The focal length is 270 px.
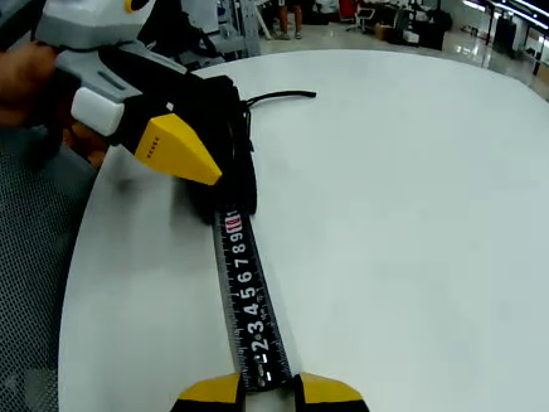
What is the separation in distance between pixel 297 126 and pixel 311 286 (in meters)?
0.175

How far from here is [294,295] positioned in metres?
0.144

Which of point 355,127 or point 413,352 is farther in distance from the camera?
point 355,127

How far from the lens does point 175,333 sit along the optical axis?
133mm

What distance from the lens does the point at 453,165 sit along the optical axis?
21.6 centimetres

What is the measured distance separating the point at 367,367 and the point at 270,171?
0.529 feet

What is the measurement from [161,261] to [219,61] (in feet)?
2.980

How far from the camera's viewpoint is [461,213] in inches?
6.91

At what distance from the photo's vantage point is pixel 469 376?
0.096m

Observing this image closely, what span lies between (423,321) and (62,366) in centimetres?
23.9

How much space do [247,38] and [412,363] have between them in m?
1.009

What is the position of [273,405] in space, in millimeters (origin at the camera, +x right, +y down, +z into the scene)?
(0, 95, 102)

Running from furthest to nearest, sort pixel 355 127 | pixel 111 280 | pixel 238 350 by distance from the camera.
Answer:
1. pixel 355 127
2. pixel 111 280
3. pixel 238 350

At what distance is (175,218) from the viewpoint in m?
0.194

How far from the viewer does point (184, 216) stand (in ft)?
0.639

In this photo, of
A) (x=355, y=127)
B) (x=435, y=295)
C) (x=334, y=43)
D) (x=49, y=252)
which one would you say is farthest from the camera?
(x=334, y=43)

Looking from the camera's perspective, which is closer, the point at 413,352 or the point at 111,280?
the point at 413,352

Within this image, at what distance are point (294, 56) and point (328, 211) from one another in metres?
0.409

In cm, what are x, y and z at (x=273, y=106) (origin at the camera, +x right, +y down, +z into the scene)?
(-0.1, -12.0, 30.4)

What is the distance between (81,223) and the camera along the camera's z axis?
206 millimetres

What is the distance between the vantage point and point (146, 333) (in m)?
0.133

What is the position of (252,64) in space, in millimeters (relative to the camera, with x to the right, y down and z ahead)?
(-39, -262, 441)

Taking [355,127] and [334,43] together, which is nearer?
[355,127]
